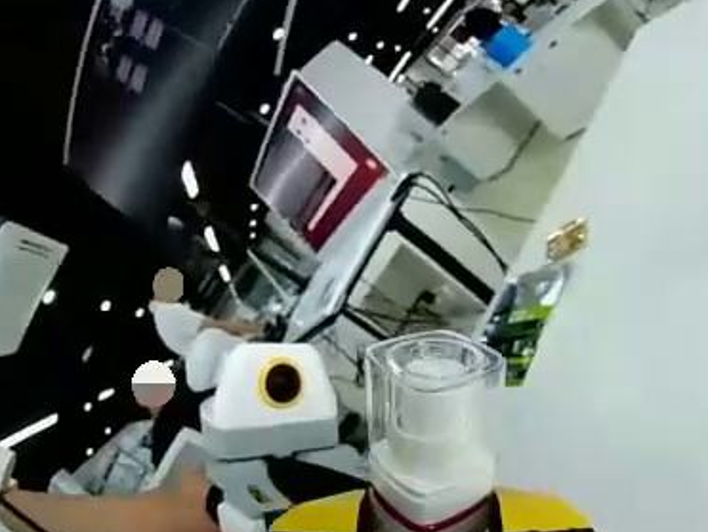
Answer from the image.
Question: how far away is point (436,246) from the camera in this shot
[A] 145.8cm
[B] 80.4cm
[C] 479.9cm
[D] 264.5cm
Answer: B

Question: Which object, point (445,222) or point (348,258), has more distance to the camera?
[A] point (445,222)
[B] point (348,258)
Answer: A

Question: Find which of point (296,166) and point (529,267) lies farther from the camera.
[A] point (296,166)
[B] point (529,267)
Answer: A

